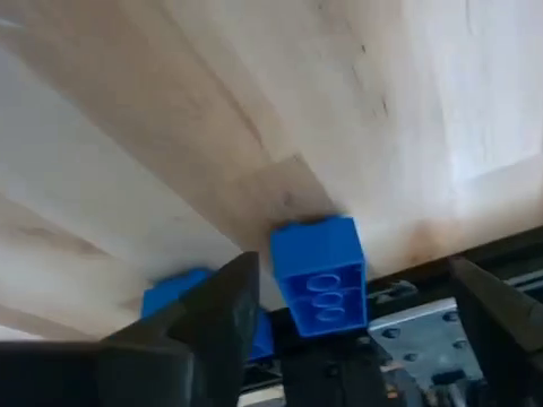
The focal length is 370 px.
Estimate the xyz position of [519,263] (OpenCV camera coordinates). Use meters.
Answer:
(0.116, 0.028, 0.162)

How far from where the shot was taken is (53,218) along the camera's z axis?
12.7 centimetres

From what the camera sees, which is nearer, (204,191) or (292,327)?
(204,191)

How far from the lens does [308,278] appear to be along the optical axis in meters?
0.14

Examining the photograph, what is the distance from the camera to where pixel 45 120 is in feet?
0.32

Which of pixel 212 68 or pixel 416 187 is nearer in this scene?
pixel 212 68

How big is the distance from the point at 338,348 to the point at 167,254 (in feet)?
0.33

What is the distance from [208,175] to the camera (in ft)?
0.38

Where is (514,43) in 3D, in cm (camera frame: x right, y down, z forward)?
(6.2, -4.1, 8.9)

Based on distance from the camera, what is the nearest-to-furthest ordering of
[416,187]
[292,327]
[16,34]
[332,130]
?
[16,34]
[332,130]
[416,187]
[292,327]

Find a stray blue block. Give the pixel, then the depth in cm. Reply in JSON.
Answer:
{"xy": [320, 271], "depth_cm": 12.7}

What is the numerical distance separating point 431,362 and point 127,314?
0.573 ft

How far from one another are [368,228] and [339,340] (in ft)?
0.24

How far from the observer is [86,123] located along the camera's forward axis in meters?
0.10

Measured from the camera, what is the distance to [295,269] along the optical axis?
125 mm

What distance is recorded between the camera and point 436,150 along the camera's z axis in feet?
0.38

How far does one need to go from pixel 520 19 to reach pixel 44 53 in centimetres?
11.1

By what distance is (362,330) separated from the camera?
0.588ft
